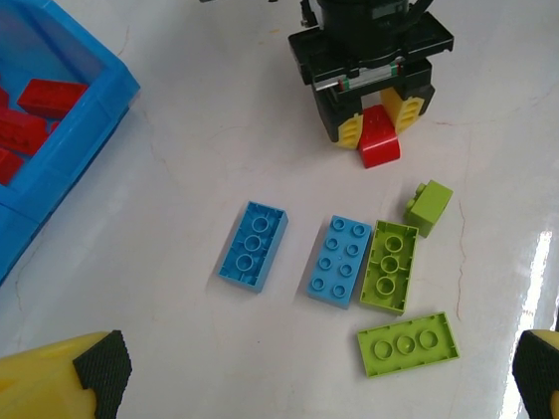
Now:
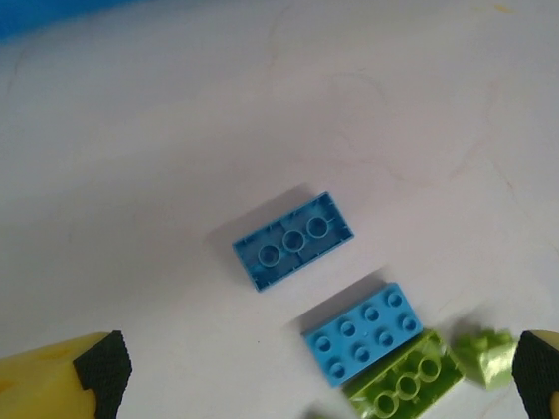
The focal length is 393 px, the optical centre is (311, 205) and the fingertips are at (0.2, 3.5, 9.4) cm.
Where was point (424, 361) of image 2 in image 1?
[388, 242]
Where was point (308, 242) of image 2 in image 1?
[261, 236]
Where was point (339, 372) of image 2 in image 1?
[341, 292]
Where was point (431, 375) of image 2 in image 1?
[399, 247]
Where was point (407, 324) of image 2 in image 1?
[359, 231]
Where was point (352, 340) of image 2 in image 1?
[334, 267]
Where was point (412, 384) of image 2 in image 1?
[392, 259]
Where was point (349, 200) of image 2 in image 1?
[269, 196]
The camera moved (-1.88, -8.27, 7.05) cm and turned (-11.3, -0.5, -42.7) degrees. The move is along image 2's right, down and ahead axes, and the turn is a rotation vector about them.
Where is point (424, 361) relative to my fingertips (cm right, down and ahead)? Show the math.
Same point in image 1: (388, 242)
Lens distortion: small
Corrected for the turn = (388, 242) rotated by (11.3, 0.5, 42.7) degrees = (373, 215)
Shift in y = 215 - 361 = -146 px
Pixels from centre = 215 - 205 = 10 px
Depth = (focal length · move down - pixels from centre · move ahead) / shift = (393 · (-8.27) - 10 · 7.05) / (-146) = (-3250.11 - 70.5) / (-146) = -3320.61 / (-146) = 22.7 cm
Right of the camera = (x - centre x) · depth / focal length = (424 - 311) · 22.7 / 393 = 6.5 cm
Down from the camera = (y - centre y) · depth / focal length = (361 - 205) · 22.7 / 393 = 9.0 cm
Offset = (right, down, depth) - fingertips = (6.5, 9.0, 22.7) - (0.2, 3.5, 9.4) = (6.3, 5.5, 13.3) cm
Would closing now pinch that exact spot? no
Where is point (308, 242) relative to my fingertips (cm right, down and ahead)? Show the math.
Same point in image 1: (261, 236)
Lens distortion: small
Corrected for the turn = (261, 236) rotated by (11.3, 0.5, 42.7) degrees = (284, 124)
Shift in y = 124 - 242 = -118 px
Pixels from centre = 124 - 205 = -81 px
Depth = (focal length · move down - pixels from centre · move ahead) / shift = (393 · (-8.27) - (-81) · 7.05) / (-118) = (-3250.11 - (-571.05)) / (-118) = -2679.06 / (-118) = 22.7 cm
Right of the camera = (x - centre x) · depth / focal length = (308 - 311) · 22.7 / 393 = -0.2 cm
Down from the camera = (y - centre y) · depth / focal length = (242 - 205) · 22.7 / 393 = 2.1 cm
Offset = (right, down, depth) - fingertips = (-0.2, 2.1, 22.7) - (0.2, 3.5, 9.4) = (-0.4, -1.4, 13.3) cm
Would closing now pinch that exact spot? no
